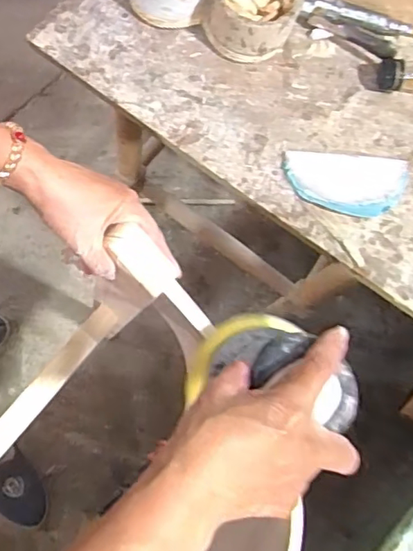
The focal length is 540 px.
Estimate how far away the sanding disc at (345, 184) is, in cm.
51.1
